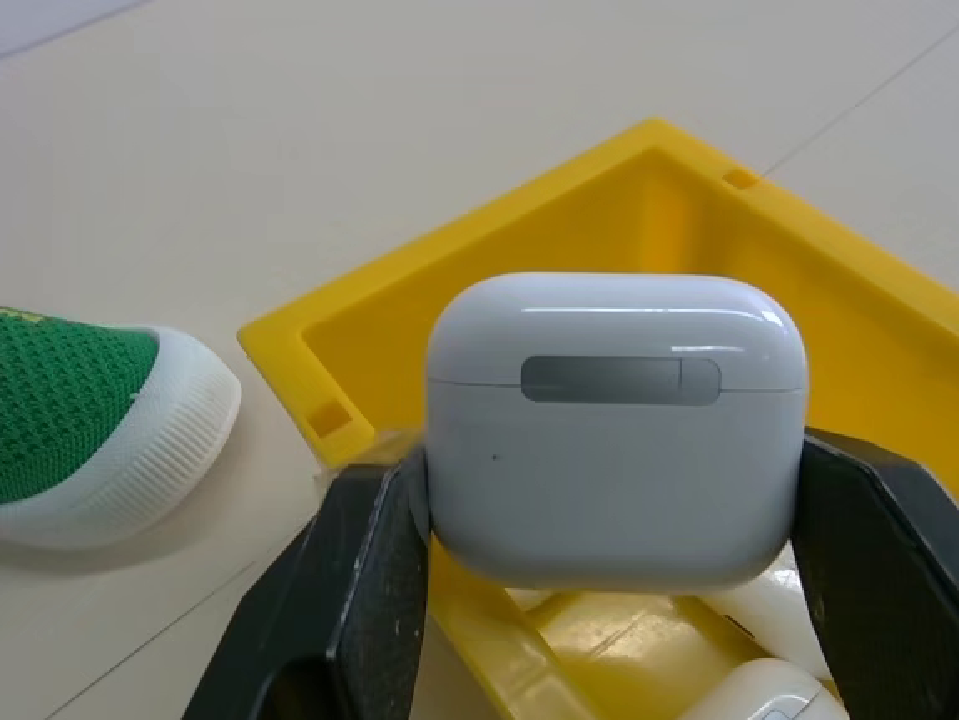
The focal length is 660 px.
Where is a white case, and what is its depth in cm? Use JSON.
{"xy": [613, 426], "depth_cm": 8.3}
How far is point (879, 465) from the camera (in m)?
0.076
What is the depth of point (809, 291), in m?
0.154
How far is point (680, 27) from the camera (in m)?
0.369
